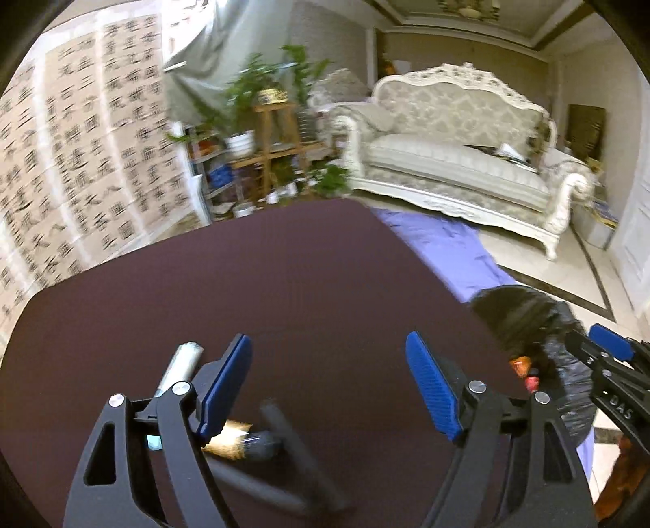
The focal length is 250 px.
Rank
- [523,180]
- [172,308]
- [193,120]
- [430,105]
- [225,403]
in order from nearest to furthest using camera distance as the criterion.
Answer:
[225,403], [172,308], [193,120], [523,180], [430,105]

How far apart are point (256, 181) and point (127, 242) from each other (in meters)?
0.879

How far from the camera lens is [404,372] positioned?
0.169 m

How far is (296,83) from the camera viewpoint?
1.078 m

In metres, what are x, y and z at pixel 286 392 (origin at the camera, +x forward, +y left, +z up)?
(0.161, 0.030, -0.085)

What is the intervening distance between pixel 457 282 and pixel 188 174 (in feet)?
4.619

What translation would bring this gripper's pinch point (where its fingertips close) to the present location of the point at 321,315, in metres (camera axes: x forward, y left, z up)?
(0.085, 0.006, -0.002)

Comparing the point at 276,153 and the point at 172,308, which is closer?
the point at 172,308

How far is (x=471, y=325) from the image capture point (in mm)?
195

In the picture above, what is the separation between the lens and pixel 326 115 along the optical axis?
153.6cm

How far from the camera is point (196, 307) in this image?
0.225m

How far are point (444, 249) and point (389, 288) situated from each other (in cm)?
120.1

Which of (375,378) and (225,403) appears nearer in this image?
(225,403)

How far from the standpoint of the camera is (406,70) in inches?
134.99

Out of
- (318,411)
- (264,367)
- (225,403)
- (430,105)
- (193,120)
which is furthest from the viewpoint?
(430,105)

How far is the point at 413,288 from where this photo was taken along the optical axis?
23.5 cm

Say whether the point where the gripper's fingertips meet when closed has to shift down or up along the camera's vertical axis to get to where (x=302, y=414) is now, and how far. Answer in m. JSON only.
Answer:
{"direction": "down", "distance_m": 0.060}

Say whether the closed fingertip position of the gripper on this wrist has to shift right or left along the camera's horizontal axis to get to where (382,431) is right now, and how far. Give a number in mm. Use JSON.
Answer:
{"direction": "right", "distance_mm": 36}

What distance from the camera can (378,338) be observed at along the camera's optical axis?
19.4 centimetres

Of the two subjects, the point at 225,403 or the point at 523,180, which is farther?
the point at 523,180

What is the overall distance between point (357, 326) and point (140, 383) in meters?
0.201

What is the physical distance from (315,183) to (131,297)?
1423 millimetres

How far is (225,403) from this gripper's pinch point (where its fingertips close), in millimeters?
68

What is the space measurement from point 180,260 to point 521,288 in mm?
504

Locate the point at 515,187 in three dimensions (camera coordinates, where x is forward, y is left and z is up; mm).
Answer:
(1086, -1096, 507)

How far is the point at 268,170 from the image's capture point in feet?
4.406

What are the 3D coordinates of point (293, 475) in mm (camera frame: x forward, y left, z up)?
(115, 22, -124)
